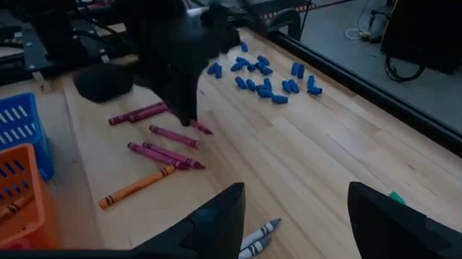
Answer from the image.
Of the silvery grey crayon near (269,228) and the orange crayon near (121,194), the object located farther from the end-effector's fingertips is the orange crayon.
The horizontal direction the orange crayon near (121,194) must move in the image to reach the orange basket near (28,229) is left.
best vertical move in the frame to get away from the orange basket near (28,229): up
